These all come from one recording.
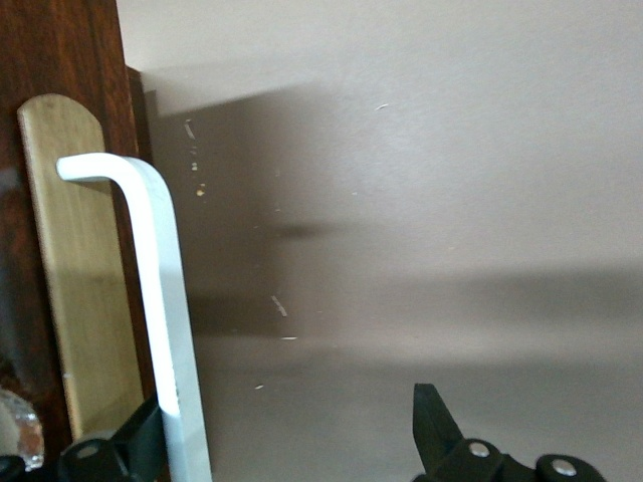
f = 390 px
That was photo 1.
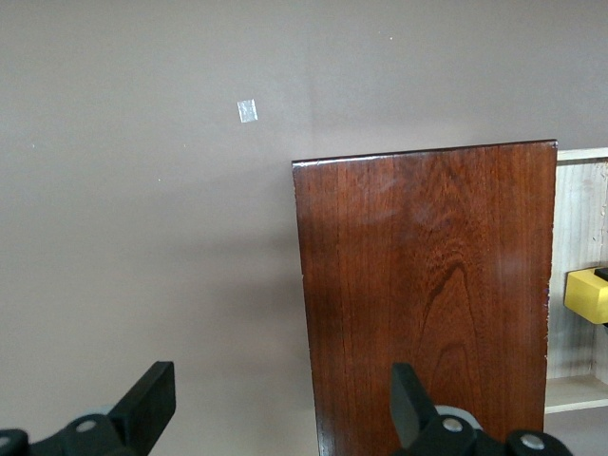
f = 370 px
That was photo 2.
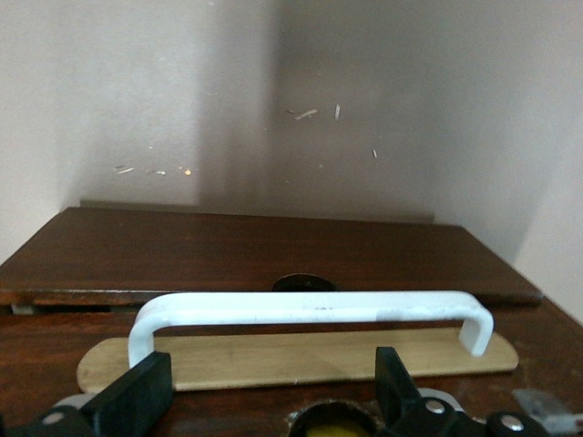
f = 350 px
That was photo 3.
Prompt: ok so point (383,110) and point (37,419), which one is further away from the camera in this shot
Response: point (383,110)

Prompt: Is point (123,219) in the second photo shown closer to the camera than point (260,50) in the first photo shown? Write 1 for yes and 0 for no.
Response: 0

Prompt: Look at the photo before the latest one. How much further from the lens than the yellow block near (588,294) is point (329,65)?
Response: 8.1 cm

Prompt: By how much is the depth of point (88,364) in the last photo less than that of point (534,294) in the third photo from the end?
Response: 8.1 cm

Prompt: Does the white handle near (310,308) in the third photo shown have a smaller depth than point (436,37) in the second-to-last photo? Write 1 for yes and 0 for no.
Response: 1

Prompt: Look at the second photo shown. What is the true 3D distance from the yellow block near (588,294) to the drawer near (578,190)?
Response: 13.0 cm

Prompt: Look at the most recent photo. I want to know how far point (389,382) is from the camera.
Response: 12.3 cm

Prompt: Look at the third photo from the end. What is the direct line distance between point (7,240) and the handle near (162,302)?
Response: 5.0 cm

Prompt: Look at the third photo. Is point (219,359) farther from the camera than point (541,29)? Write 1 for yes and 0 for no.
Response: 0

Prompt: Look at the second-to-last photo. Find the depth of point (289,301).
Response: 59.3 cm

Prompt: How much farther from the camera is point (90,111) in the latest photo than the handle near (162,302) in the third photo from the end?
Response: 12.0 cm

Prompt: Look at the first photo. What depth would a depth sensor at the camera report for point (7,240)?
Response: 11.8 cm

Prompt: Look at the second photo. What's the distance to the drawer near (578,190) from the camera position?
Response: 45.9 cm

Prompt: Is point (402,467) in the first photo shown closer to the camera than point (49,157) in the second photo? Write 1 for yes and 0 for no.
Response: 1

